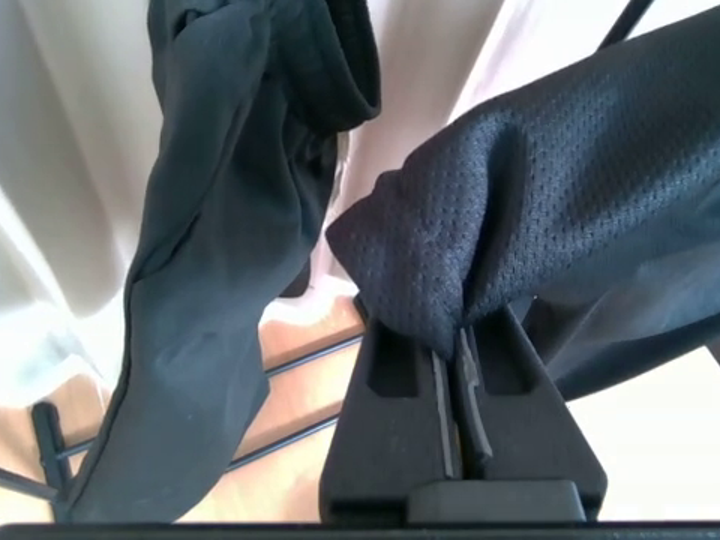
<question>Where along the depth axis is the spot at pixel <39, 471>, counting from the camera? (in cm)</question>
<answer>104.7 cm.</answer>
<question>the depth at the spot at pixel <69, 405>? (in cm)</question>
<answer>113.7 cm.</answer>
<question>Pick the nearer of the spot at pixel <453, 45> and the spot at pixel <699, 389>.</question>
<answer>The spot at pixel <453, 45>.</answer>
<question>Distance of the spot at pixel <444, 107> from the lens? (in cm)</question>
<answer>75.4 cm.</answer>
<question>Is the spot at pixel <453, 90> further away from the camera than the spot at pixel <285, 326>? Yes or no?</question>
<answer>No.</answer>
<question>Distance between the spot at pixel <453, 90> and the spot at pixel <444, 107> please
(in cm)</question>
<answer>3.6 cm.</answer>
